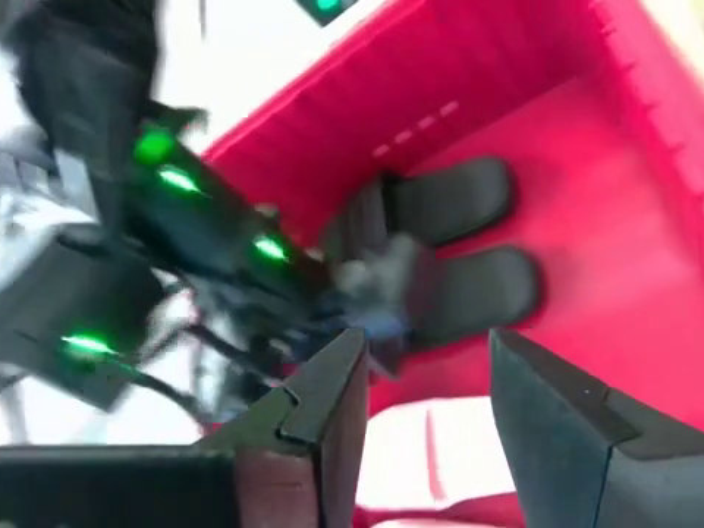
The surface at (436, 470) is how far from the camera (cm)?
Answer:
About 43.2 cm
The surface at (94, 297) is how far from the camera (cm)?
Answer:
About 20.2 cm
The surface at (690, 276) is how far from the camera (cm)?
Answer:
About 38.4 cm
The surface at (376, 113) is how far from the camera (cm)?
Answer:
About 51.2 cm
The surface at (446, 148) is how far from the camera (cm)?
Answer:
About 57.9 cm
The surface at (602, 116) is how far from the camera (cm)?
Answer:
About 47.0 cm
